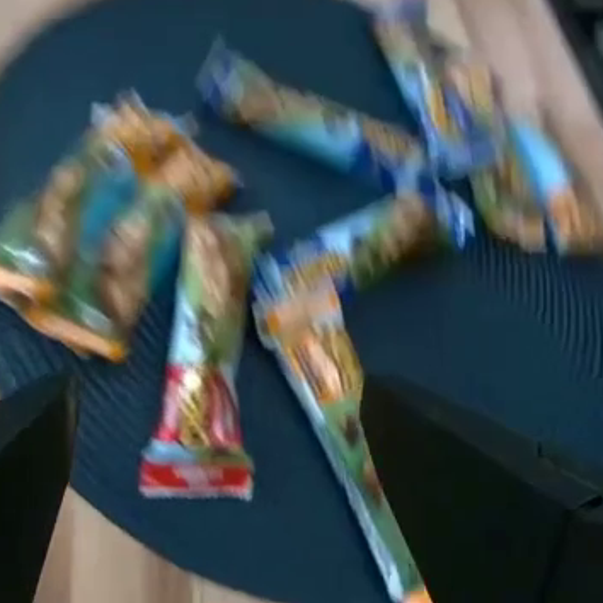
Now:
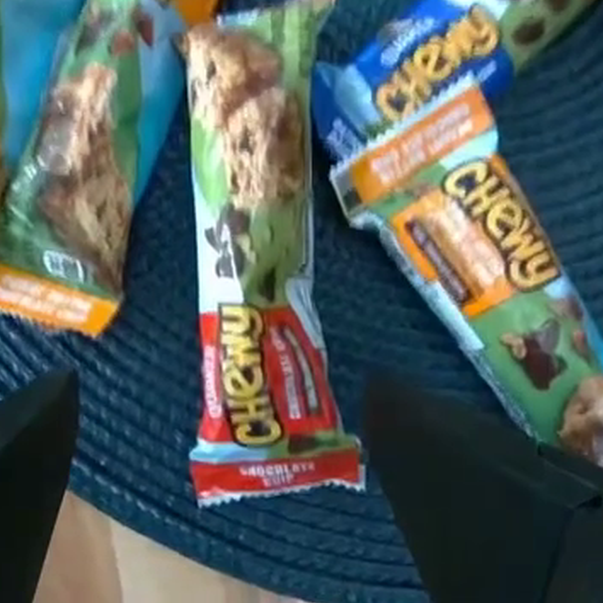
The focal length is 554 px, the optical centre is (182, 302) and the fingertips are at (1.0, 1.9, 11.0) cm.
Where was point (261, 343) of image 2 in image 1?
[206, 387]
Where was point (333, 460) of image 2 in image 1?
[234, 475]
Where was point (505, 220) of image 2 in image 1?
[343, 357]
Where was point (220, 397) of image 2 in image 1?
[175, 414]
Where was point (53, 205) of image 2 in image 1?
[98, 284]
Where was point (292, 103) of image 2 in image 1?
[242, 268]
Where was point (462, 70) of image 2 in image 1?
[329, 280]
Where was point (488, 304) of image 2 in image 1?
[331, 399]
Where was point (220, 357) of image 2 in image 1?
[180, 391]
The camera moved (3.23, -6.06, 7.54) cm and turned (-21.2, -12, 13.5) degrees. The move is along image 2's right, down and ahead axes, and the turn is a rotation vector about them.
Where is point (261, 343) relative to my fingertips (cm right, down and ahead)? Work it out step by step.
Same point in image 1: (206, 387)
Lens distortion: small
Without the rotation = (206, 387) rotated by (21.2, 12, -13.5) degrees = (322, 157)
Shift in y = 157 - 343 = -186 px
Pixels from centre = 157 - 302 = -145 px
Depth = (focal length × move down - pixels from centre × move ahead) / shift = (554 × (-6.06) - (-145) × 7.54) / (-186) = (-3357.24 - (-1093.3)) / (-186) = -2263.94 / (-186) = 12.2 cm
Right of the camera = (x - centre x) × depth / focal length = (261 - 182) × 12.2 / 554 = 1.7 cm
Down from the camera = (y - centre y) × depth / focal length = (343 - 302) × 12.2 / 554 = 0.9 cm
Offset = (right, down, depth) - fingertips = (1.7, 0.9, 12.2) - (1.0, 1.9, 11.0) = (0.7, -1.0, 1.2) cm
Between the fingers? no
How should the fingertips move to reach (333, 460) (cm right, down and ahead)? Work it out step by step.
Same point in image 1: (234, 475)
Lens distortion: small
Without the rotation = (234, 475) rotated by (21.2, 12, -13.5) degrees = (367, 238)
Shift in y = 238 - 460 = -222 px
Pixels from centre = 238 - 302 = -64 px
Depth = (focal length × move down - pixels from centre × move ahead) / shift = (554 × (-6.06) - (-64) × 7.54) / (-222) = (-3357.24 - (-482.56)) / (-222) = -2874.68 / (-222) = 12.9 cm
Right of the camera = (x - centre x) × depth / focal length = (333 - 182) × 12.9 / 554 = 3.5 cm
Down from the camera = (y - centre y) × depth / focal length = (460 - 302) × 12.9 / 554 = 3.7 cm
Offset = (right, down, depth) - fingertips = (3.5, 3.7, 12.9) - (1.0, 1.9, 11.0) = (2.5, 1.8, 1.9) cm
Between the fingers? no
